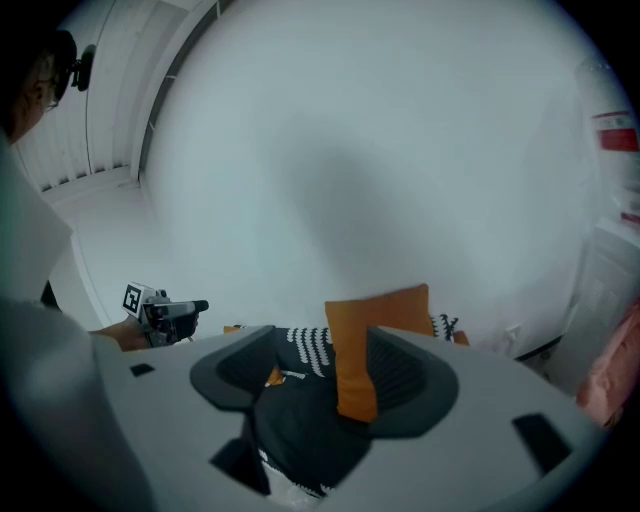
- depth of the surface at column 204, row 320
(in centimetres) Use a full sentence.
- The range from the camera to the surface at column 204, row 320 is 128.1 cm.
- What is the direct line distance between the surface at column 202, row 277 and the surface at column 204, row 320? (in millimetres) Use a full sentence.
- The straight-line distance between the surface at column 202, row 277 and the surface at column 204, row 320 is 629 mm.
